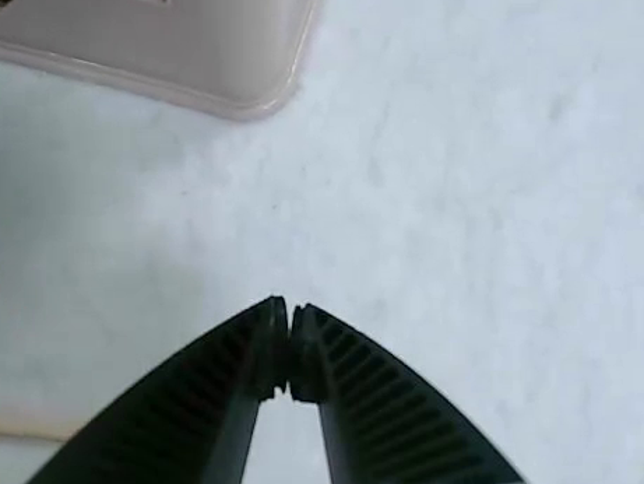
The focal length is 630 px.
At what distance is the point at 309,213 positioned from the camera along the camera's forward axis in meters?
0.206

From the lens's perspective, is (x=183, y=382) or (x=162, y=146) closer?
(x=183, y=382)

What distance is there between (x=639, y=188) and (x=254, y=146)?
128 millimetres

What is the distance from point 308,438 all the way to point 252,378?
81 millimetres

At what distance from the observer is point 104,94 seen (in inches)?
8.58

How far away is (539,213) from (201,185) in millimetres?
111

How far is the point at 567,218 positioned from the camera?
0.670ft

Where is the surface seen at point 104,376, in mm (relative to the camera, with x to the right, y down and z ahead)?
(-67, 41, 194)

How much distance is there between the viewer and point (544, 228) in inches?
8.02

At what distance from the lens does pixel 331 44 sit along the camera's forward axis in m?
0.222

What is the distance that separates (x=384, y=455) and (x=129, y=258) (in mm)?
136

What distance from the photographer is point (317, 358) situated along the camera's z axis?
11.9cm

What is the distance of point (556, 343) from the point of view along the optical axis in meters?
0.195

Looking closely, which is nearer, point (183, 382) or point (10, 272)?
point (183, 382)

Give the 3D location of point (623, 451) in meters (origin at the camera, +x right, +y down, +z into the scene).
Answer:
(0.089, 0.062, 0.187)

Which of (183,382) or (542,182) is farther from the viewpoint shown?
(542,182)

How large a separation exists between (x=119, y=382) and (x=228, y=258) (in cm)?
5.0

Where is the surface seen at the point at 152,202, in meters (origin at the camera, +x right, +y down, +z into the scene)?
(-0.056, -0.013, 0.208)

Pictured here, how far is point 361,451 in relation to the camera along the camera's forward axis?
0.302ft

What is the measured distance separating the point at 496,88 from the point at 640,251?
7.1cm

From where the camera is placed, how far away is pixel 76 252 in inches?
8.03
